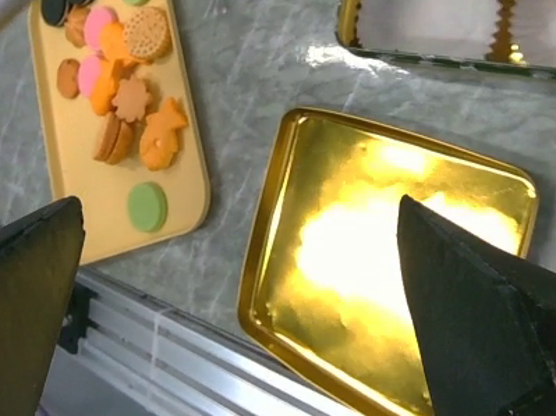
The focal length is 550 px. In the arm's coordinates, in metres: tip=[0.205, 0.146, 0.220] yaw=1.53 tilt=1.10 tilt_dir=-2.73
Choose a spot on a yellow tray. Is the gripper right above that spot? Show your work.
Yellow tray: pixel (321, 291)
Spot straight below the gripper: (492, 190)
Offset right in the picture ≈ -0.115 m
Offset up in the picture ≈ -0.072 m
Picture right, in the arm's axes = (cos(yaw), sin(yaw)) = (cos(1.53), sin(1.53)) = (0.041, 0.999)
Picture up, in the arm's axes = (-sin(yaw), cos(yaw)) = (-0.999, 0.041)
Move = offset right × picture right + offset up × picture up = -0.115 × (0.041, 0.999) + (-0.072) × (-0.999, 0.041) = (0.067, -0.118) m
Goal = tip + move = (0.205, 0.146) + (0.067, -0.118) = (0.272, 0.028) m
Length of the move = √(0.067² + (-0.118)²) = 0.136 m
Lined up (within 0.02 m)? 0.136 ≥ 0.02, so no
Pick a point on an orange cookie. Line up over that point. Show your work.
Orange cookie: pixel (148, 31)
Spot straight below the gripper: (492, 190)
Offset right in the picture ≈ -0.280 m
Offset up in the picture ≈ 0.133 m
Picture right, in the arm's axes = (cos(yaw), sin(yaw)) = (cos(1.53), sin(1.53)) = (0.041, 0.999)
Picture up, in the arm's axes = (-sin(yaw), cos(yaw)) = (-0.999, 0.041)
Move = offset right × picture right + offset up × picture up = -0.280 × (0.041, 0.999) + 0.133 × (-0.999, 0.041) = (-0.144, -0.274) m
Goal = tip + move = (0.205, 0.146) + (-0.144, -0.274) = (0.061, -0.128) m
Length of the move = √((-0.144)² + (-0.274)²) = 0.310 m
Lined up to begin with (within 0.02 m)? 0.310 ≥ 0.02, so no
